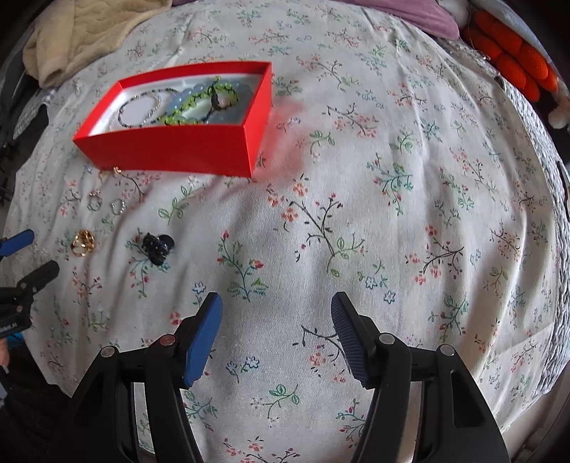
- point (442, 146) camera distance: 17.6 cm
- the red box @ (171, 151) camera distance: 14.5 cm
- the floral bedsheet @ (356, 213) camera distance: 15.8 cm
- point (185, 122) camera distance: 13.3 cm
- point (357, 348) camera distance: 7.4 cm
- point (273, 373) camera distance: 12.7 cm
